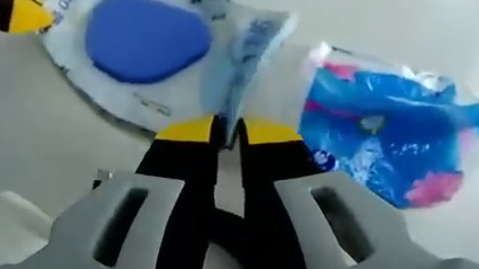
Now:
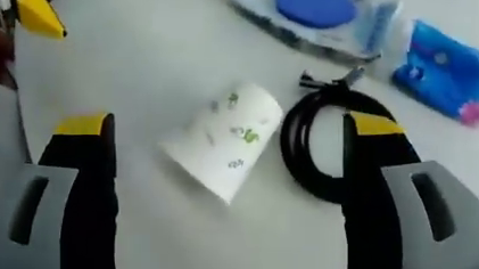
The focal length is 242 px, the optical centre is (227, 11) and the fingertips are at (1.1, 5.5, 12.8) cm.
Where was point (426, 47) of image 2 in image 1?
[343, 112]
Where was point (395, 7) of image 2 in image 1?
[278, 28]
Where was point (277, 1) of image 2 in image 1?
[86, 38]
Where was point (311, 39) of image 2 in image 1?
[119, 110]
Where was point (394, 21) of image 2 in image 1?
[275, 54]
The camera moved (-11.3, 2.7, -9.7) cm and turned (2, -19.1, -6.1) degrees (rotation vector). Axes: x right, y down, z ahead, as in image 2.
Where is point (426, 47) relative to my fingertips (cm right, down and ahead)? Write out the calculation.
Match in image 1: (343, 112)
Lens distortion: large, but it mostly cancels out here
Corrected for the turn = (343, 112) rotated by (-2, 19.1, 6.1) degrees = (453, 170)
Shift in y = 170 - 47 = 123 px
Pixels from centre = 170 - 11 = 159 px
Depth = (focal length * move down - pixels from centre * move ahead) / shift = (242 * 2.7 - 159 * (-9.7)) / 123 = (653.4 - (-1542.3)) / 123 = 2195.7 / 123 = 17.9 cm
Right of the camera ~ 19.7 cm
Down from the camera ~ 3.5 cm
Offset = (right, down, depth) - fingertips = (19.7, 3.5, 17.9) - (1.1, 5.5, 12.8) = (18.6, -2.0, 5.1) cm
If I closed now, would that point be between the fingertips? no
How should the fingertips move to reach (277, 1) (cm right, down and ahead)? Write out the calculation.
Match in image 1: (86, 38)
Lens distortion: too large to triangulate
Estimated depth ~ 29.0 cm
Right of the camera = (x - centre x) * depth / focal length = (277 - 227) * 29.0 / 242 = 6.0 cm
Down from the camera = (y - centre y) * depth / focal length = (1 - 11) * 29.0 / 242 = -1.2 cm
Offset = (right, down, depth) - fingertips = (6.0, -1.2, 29.0) - (1.1, 5.5, 12.8) = (4.9, -6.7, 16.2) cm
If I closed now, would that point be between the fingertips? no
